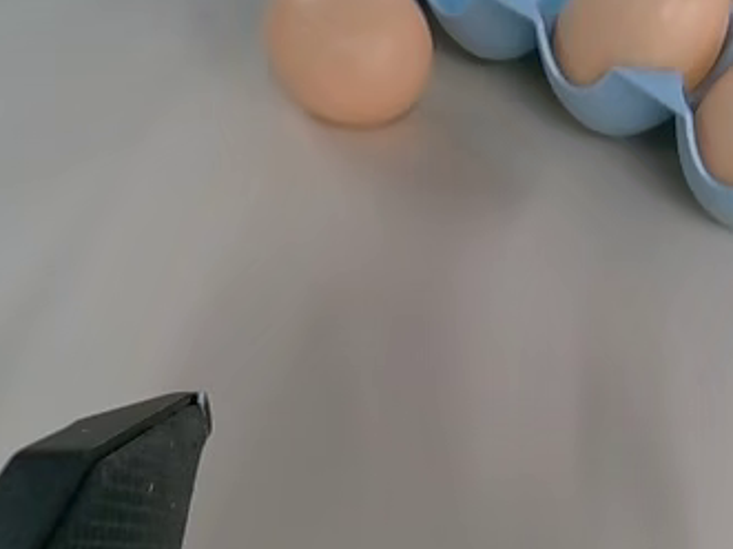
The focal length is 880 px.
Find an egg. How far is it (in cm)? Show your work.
Location: (344, 29)
Edges: (266, 15), (428, 69)
Apparent size = √((428 - 266)² + (69 - 15)²) = 171 px
Actual size ≈ 4.4 cm
Distance = focal length · actual size / apparent size = 880 · 4.4 / 171 = 22.6 cm
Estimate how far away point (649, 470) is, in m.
0.174
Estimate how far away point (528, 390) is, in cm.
18.6
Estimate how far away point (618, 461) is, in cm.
17.5
